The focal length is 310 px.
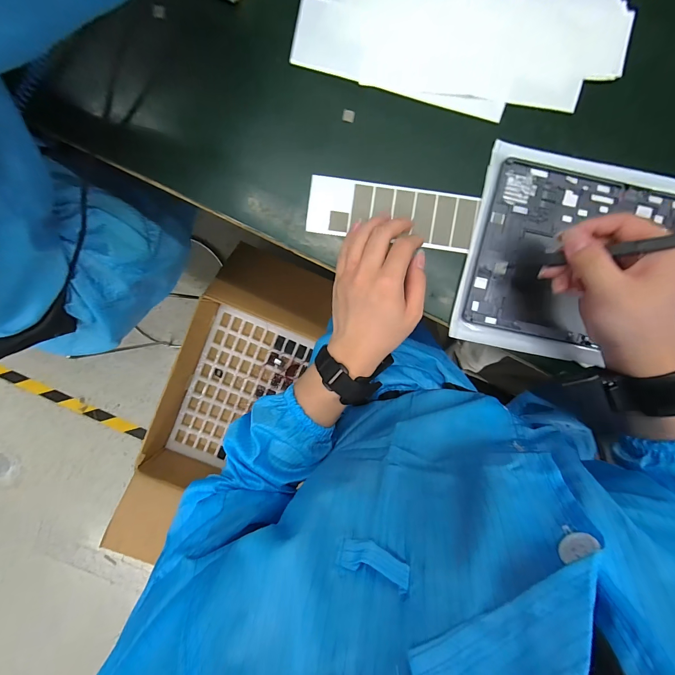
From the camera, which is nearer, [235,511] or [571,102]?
[235,511]

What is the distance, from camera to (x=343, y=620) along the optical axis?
140 millimetres

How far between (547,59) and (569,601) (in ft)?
1.468

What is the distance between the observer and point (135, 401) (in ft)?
3.478

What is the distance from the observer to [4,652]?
1106 millimetres

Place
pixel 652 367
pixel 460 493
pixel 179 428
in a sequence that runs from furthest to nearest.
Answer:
1. pixel 179 428
2. pixel 652 367
3. pixel 460 493

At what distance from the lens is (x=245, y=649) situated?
0.454 ft

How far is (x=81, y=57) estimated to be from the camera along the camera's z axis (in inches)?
11.69

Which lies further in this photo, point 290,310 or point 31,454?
point 31,454

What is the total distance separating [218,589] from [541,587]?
0.521ft

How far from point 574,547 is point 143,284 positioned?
24.46 inches

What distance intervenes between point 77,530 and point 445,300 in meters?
1.473

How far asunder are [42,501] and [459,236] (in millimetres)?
1573

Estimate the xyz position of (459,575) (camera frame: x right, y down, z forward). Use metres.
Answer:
(0.061, 0.119, 0.153)

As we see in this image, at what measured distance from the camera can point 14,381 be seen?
3.393ft

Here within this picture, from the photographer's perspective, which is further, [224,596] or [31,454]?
[31,454]

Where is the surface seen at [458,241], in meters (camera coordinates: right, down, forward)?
(0.128, -0.102, 0.327)

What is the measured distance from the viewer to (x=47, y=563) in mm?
1065

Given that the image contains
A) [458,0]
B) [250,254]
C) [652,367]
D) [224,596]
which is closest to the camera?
[224,596]

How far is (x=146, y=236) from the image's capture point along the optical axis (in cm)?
47.5

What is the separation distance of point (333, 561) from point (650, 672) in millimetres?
129

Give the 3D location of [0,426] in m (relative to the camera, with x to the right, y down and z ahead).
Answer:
(-1.181, 0.312, 1.061)

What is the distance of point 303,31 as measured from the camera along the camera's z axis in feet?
1.000
